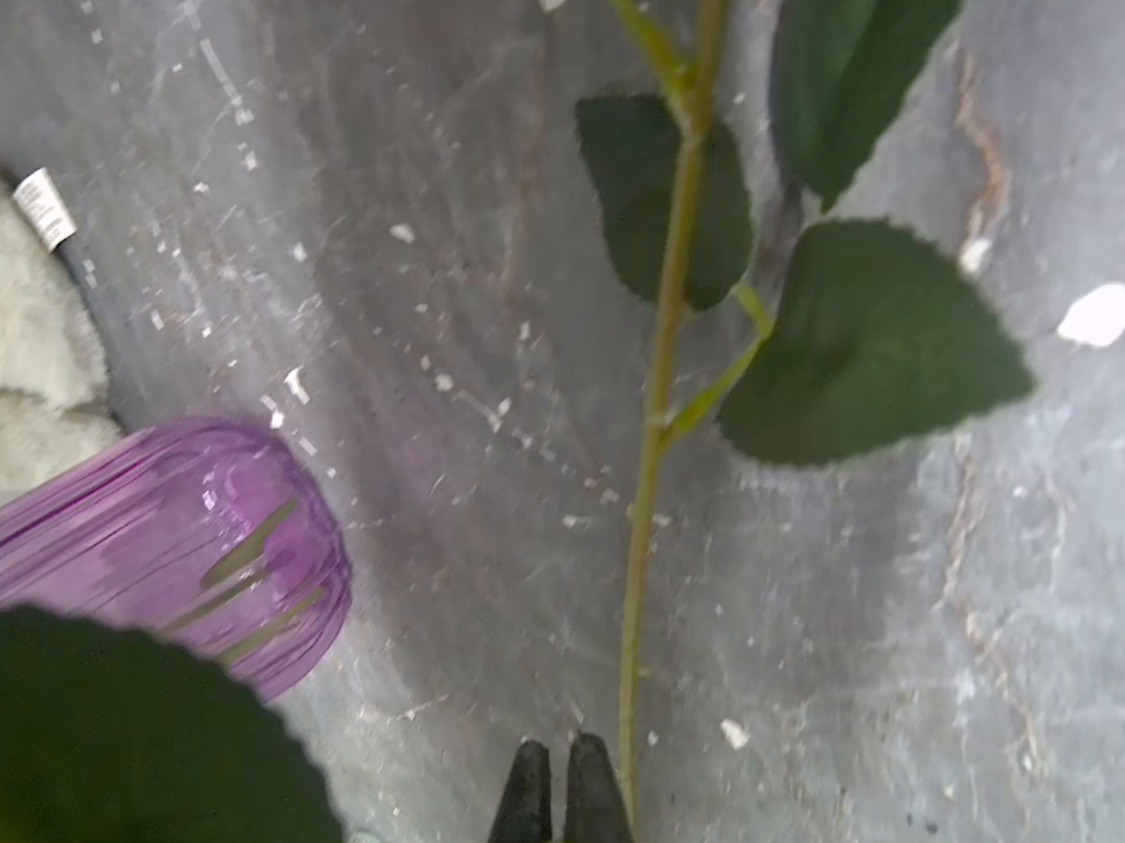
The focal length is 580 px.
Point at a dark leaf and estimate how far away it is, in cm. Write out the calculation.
Position in the image: (871, 8)
Edge pixels: (781, 6), (911, 83)
Apparent size = sqrt((911 - 781)**2 + (83 - 6)**2) = 151 px
Physical size ~ 2.1 cm
Depth = focal length * physical size / apparent size = 580 * 2.1 / 151 = 8.1 cm
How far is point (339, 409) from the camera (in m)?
0.190
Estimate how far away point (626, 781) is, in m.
0.180
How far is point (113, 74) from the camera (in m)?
0.187
